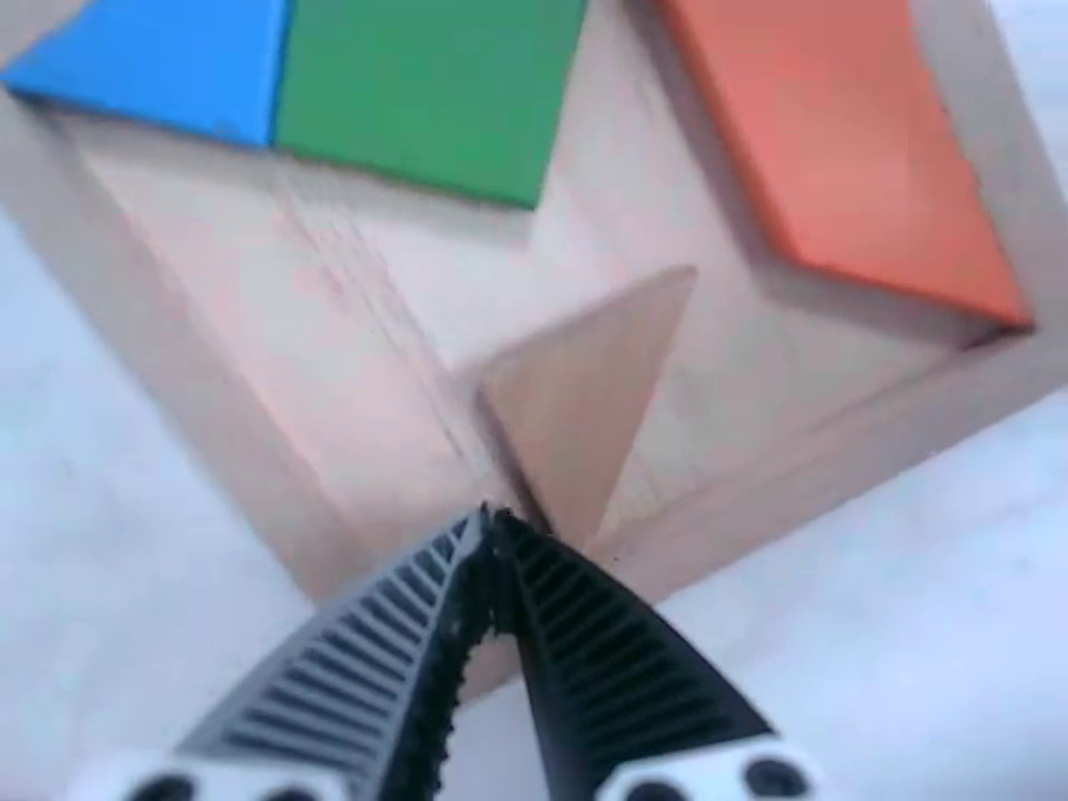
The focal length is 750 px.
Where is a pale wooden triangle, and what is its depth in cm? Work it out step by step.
Position in the image: (583, 409)
Opposite edges: (498, 354), (645, 412)
Apparent span = sqrt((645 - 498)^2 + (412 - 354)^2) = 158 px
Actual span ≈ 2.5 cm
Depth = focal length * actual span / apparent span = 750 * 2.5 / 158 = 11.9 cm
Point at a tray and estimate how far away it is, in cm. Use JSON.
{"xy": [125, 311], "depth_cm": 10.8}
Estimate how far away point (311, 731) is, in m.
0.08
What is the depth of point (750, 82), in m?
0.10
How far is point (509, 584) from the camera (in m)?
0.11
